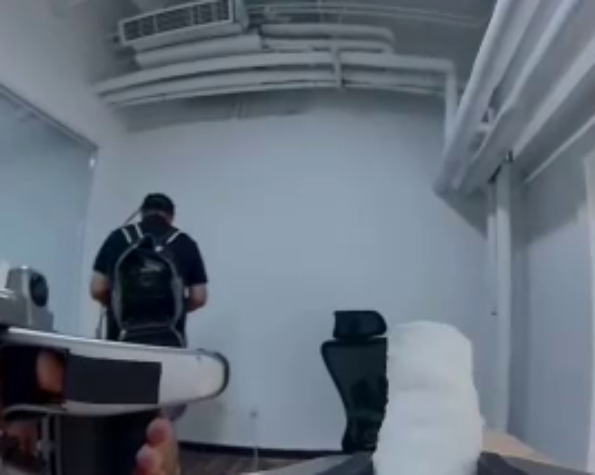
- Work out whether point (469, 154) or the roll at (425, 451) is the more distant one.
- point (469, 154)
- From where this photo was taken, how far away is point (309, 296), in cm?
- 238.5 centimeters
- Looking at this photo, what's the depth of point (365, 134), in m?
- 2.536 meters
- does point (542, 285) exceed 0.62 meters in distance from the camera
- yes
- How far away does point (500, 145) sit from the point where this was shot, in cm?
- 148.3 centimeters
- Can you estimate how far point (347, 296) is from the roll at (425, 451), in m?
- 2.276 meters
